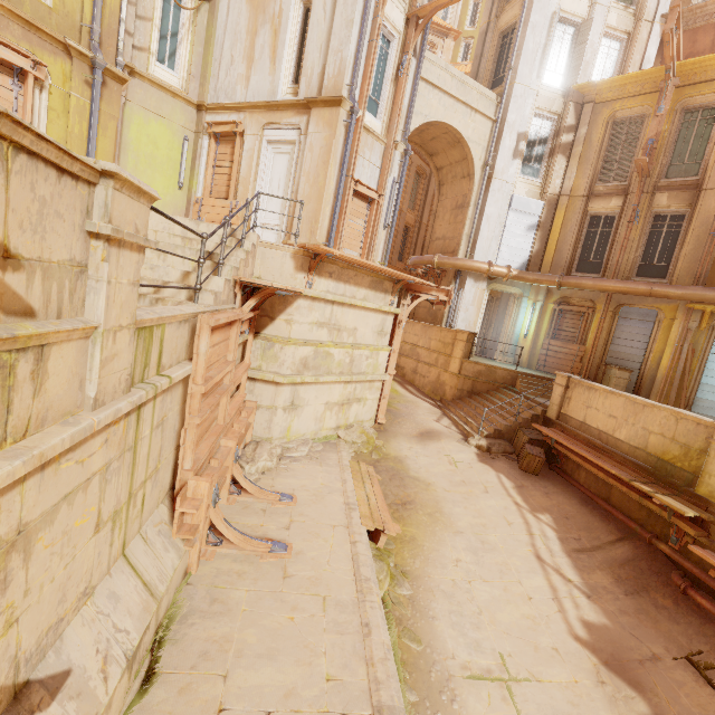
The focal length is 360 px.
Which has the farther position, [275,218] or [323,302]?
[275,218]

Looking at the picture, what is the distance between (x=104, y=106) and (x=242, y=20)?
22.5 ft

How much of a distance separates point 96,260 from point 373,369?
30.3ft

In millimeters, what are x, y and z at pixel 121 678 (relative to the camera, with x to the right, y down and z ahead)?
(-2062, 2802, 3119)

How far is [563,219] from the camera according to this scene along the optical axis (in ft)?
53.1

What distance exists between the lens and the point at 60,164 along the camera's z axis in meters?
2.00

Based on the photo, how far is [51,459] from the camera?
234 centimetres

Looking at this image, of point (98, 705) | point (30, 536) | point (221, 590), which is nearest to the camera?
point (30, 536)

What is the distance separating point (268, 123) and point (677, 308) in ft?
52.9

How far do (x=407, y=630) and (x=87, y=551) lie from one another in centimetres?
473

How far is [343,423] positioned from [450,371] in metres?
6.52

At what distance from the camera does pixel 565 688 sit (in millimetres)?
5301

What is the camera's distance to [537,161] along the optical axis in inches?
642

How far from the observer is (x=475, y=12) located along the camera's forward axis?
37250mm

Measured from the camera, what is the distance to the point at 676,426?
7.84m

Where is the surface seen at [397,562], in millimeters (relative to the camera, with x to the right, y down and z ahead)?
(757, 3913, 6824)

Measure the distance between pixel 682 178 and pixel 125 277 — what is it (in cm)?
1903

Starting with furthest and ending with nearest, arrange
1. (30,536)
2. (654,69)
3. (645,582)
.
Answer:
(654,69) > (645,582) > (30,536)

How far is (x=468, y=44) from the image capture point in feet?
124

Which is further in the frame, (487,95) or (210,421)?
(487,95)

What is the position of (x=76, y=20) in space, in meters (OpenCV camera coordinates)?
(-6.05, -7.25, 7.70)

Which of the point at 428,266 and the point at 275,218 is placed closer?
the point at 275,218

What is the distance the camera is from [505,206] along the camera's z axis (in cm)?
1603
